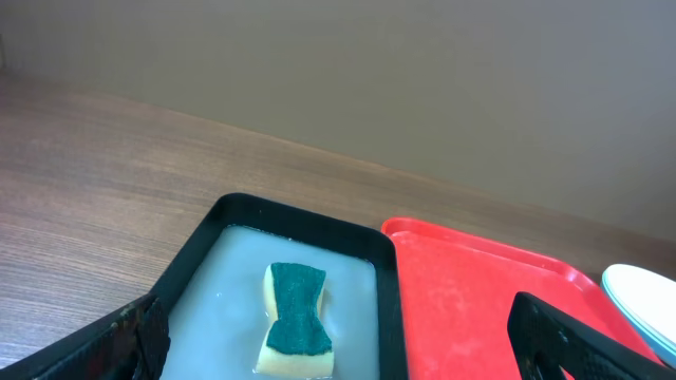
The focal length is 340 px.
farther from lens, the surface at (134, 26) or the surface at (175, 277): surface at (134, 26)
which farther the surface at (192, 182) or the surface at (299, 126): surface at (299, 126)
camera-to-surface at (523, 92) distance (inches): 22.1
